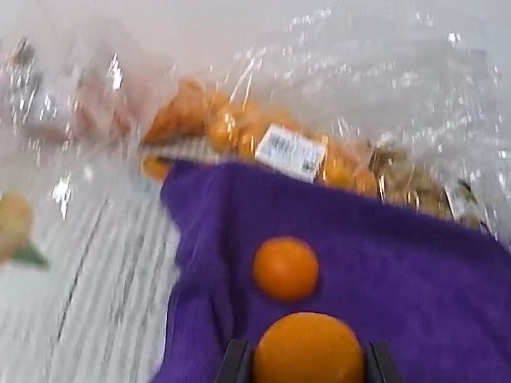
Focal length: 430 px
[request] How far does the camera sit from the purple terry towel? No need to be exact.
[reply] Roughly 34cm.
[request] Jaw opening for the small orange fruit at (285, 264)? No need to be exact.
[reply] 4cm or so.
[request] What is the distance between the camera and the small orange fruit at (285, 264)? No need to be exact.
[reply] It's 25cm away.
